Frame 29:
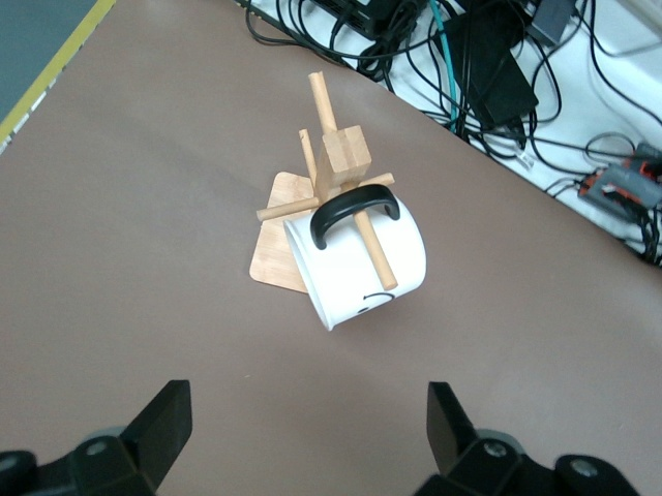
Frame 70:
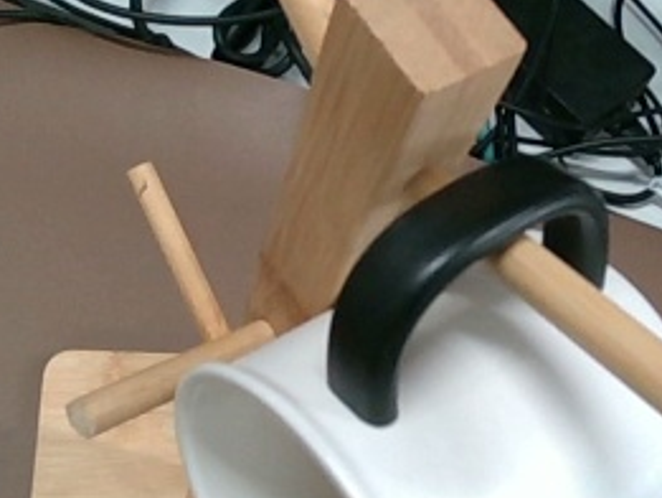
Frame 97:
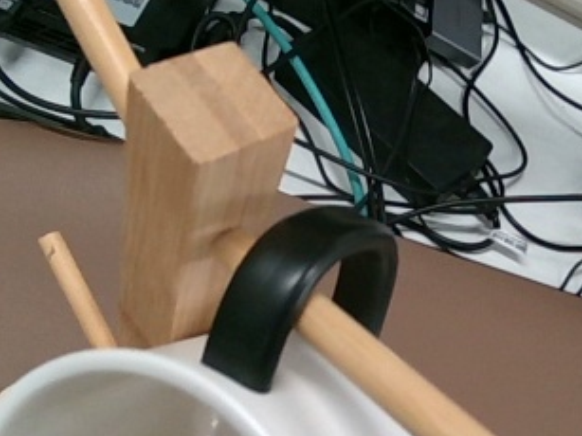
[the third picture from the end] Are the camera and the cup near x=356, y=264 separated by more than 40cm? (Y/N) N
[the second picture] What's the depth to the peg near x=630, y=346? 15.9cm
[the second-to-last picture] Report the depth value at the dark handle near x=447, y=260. 16.5cm
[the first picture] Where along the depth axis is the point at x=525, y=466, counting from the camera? 10.1cm
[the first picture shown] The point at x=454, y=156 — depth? 61.2cm
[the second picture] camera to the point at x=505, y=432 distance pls 18.3cm
